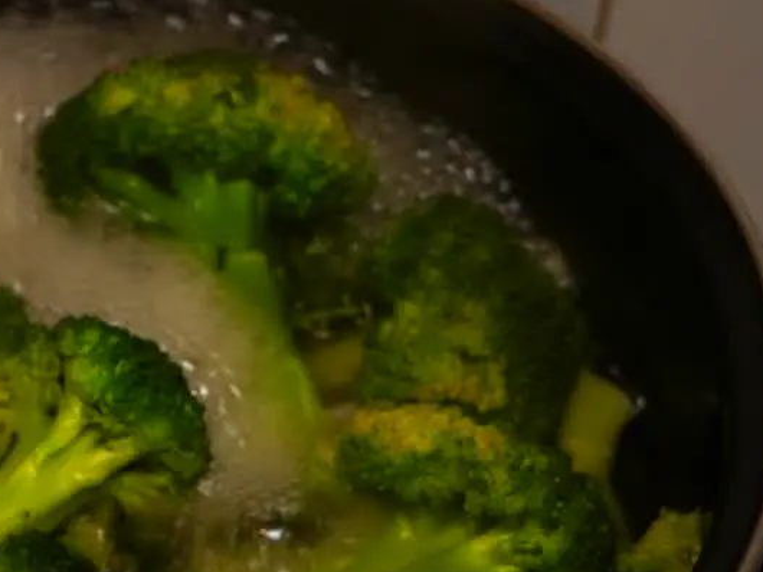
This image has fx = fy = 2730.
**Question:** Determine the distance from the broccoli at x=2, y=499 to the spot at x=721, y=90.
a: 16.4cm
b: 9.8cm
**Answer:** a: 16.4cm

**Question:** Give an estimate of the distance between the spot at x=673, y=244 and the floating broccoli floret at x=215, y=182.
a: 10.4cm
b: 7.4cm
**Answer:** b: 7.4cm

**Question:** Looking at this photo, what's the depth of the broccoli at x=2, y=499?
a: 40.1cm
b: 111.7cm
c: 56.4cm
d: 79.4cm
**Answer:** a: 40.1cm

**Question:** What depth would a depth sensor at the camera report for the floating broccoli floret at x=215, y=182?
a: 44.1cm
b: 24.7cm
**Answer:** a: 44.1cm

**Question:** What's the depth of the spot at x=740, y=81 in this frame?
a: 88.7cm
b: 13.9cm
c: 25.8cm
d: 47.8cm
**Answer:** d: 47.8cm

